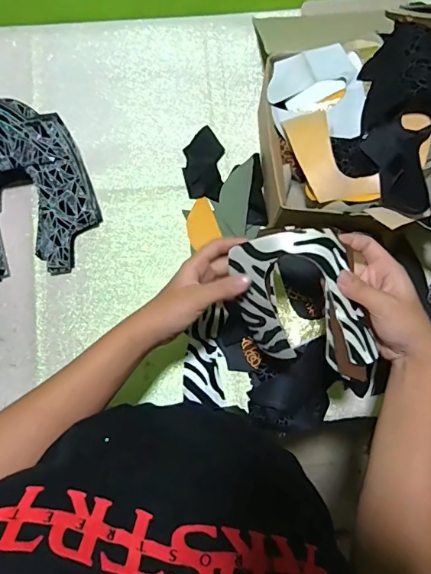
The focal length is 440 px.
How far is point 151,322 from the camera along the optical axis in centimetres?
40.0

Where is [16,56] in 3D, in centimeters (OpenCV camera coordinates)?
(-29.3, -33.9, 64.2)

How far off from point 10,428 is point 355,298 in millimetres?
312

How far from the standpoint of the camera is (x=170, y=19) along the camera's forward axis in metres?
0.664

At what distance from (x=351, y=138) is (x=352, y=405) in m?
0.326

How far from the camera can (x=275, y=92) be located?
1.717 ft

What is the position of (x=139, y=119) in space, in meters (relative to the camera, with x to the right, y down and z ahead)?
(-0.110, -0.243, 0.631)

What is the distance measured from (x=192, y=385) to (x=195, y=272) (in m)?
0.192

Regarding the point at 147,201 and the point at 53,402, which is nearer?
the point at 53,402

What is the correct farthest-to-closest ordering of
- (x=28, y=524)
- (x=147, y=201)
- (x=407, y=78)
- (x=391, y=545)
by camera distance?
(x=147, y=201)
(x=407, y=78)
(x=391, y=545)
(x=28, y=524)

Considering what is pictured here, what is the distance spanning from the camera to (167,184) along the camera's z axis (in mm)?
609

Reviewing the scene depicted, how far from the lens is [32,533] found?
19.1 cm

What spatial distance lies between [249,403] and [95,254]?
0.283 meters

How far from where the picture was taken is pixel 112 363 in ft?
1.289

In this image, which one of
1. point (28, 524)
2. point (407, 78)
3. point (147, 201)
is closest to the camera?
point (28, 524)

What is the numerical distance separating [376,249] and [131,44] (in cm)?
49.6

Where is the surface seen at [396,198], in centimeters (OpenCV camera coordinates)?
(20.0, -9.9, 48.4)

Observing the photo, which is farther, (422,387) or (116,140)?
(116,140)

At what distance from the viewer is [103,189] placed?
1.977ft

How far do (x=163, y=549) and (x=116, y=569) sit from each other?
0.98 inches

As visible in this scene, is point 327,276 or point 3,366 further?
point 3,366

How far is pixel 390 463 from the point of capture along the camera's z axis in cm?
36.9

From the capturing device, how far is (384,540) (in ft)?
1.140
